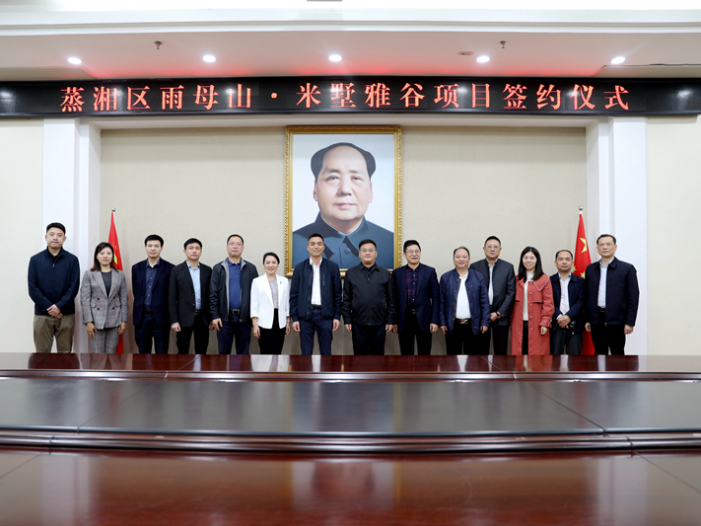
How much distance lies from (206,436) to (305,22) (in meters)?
3.45

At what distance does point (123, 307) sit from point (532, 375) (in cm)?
372

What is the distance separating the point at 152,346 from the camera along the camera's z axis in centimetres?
490

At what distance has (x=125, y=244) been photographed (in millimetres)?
4971

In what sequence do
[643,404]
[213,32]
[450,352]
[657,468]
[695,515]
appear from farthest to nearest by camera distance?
[450,352] > [213,32] > [643,404] > [657,468] > [695,515]

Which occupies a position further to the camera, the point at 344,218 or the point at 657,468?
the point at 344,218

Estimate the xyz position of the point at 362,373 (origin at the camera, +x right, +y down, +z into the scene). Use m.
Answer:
(0.04, 0.42, 1.85)

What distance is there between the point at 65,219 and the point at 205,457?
4484mm

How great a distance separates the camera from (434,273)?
4387mm

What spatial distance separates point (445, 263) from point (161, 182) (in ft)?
9.95

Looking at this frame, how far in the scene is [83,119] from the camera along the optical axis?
4722 millimetres

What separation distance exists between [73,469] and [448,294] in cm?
365

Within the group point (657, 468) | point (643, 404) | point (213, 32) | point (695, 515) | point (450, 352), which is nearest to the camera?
point (695, 515)

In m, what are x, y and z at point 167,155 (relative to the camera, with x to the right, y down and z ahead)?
(-1.90, -1.11, 4.97)

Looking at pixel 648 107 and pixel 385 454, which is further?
pixel 648 107

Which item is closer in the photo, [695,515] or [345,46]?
[695,515]

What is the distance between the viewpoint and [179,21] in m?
3.67

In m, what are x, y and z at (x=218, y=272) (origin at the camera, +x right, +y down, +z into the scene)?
(-1.19, 0.09, 4.34)

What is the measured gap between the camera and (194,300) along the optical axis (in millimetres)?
4334

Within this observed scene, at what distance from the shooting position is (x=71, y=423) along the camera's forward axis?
1.10 metres

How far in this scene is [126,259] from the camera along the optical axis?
499cm

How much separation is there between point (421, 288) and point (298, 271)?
3.60 ft

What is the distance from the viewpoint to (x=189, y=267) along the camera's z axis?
446 centimetres
